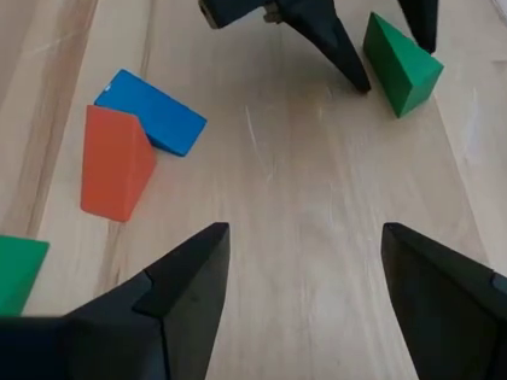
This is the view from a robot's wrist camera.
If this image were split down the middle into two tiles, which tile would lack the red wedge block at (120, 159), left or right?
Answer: right
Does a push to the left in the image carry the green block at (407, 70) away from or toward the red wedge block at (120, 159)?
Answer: toward
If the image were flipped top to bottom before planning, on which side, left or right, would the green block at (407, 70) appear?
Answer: right
